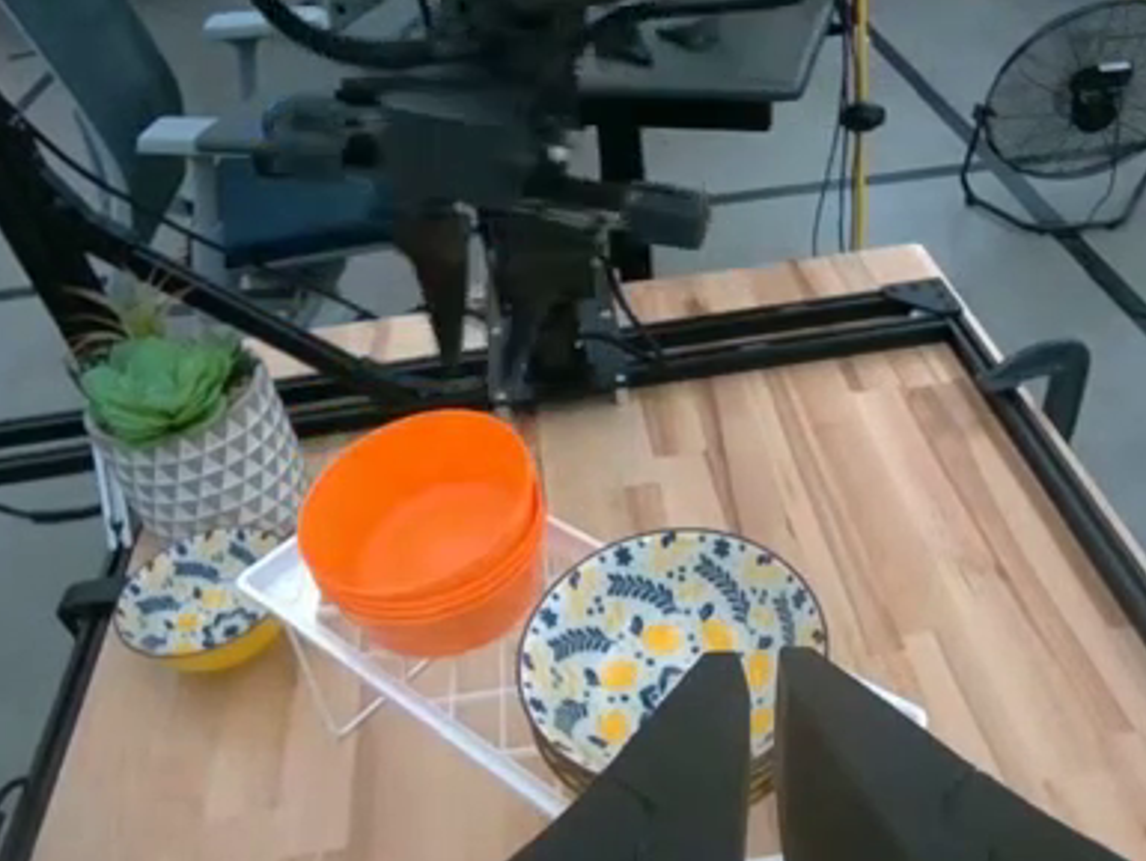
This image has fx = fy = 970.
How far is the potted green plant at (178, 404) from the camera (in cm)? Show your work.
Real size ≈ 18.5 cm
Opposite edges: (125, 297), (239, 526)
Apparent size = √((239 − 125)² + (526 − 297)²) = 256 px
Depth = focal length × real size ÷ apparent size = 970 × 18.5 ÷ 256 = 70.1 cm
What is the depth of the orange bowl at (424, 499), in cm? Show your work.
Real size ≈ 12.3 cm
Opposite edges: (304, 559), (531, 461)
Apparent size = √((531 − 304)² + (559 − 461)²) = 247 px
Depth = focal length × real size ÷ apparent size = 970 × 12.3 ÷ 247 = 48.3 cm
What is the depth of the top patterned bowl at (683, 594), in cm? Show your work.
Real size ≈ 12.6 cm
Opposite edges: (519, 660), (825, 637)
Apparent size = √((825 − 519)² + (660 − 637)²) = 307 px
Depth = focal length × real size ÷ apparent size = 970 × 12.6 ÷ 307 = 39.8 cm
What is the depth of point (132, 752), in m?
0.64
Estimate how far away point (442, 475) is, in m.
0.53
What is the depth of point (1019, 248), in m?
2.71
